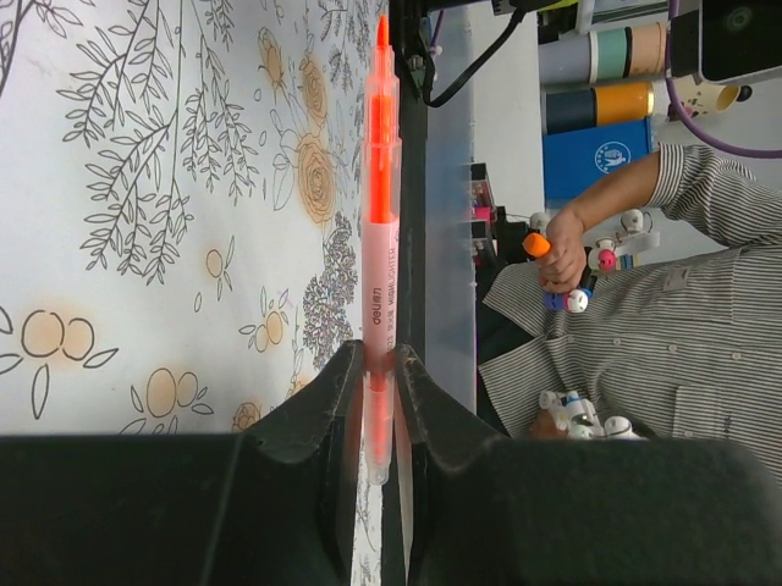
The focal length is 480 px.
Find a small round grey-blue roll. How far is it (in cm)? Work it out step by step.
Pixel: (563, 60)
Edge pixels: (538, 62), (591, 58)
Size in the image = √((591 - 538)² + (62 - 58)²) = 53 px
Real size ≈ 24.3 cm
Distance from the camera = focal length × real size / size in the image = 480 × 24.3 / 53 = 220.1 cm
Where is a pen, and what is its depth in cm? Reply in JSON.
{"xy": [381, 161], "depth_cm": 11.3}
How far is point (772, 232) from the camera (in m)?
0.711
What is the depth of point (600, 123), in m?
2.354
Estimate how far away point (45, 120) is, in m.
0.098
